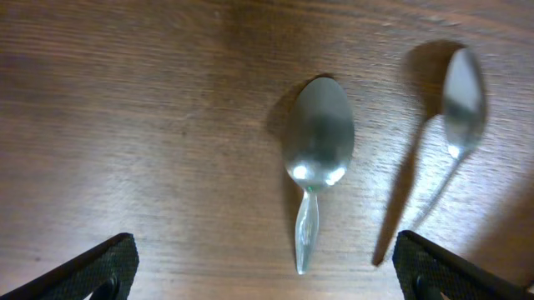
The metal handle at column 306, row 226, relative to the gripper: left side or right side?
right
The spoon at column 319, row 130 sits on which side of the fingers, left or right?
right
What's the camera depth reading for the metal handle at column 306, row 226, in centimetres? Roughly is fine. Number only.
15
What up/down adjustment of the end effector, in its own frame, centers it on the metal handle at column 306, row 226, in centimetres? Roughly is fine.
3 down
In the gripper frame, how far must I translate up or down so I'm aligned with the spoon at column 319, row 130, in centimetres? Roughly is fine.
3 up
